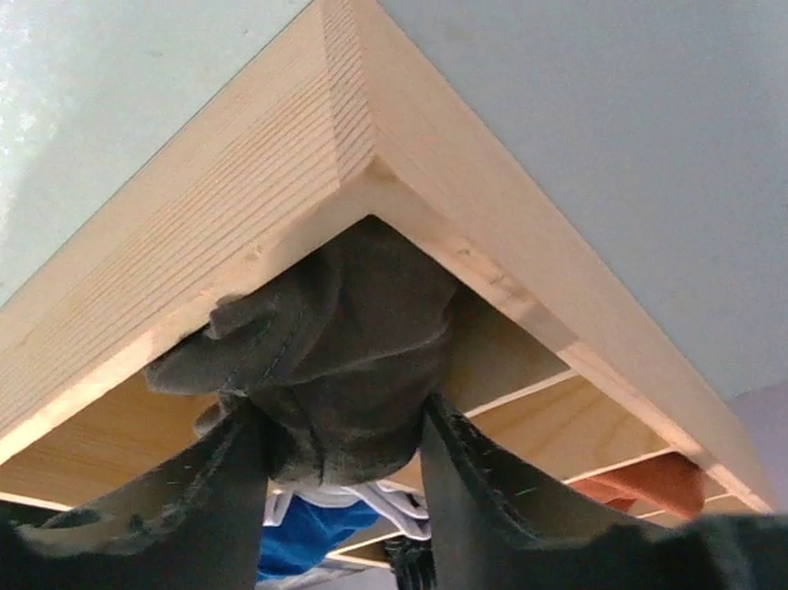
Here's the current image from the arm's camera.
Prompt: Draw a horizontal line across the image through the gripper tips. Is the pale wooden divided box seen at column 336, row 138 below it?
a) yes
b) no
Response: b) no

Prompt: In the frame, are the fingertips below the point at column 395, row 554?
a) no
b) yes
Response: a) no

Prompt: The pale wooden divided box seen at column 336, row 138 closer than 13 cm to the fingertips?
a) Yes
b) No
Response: a) Yes

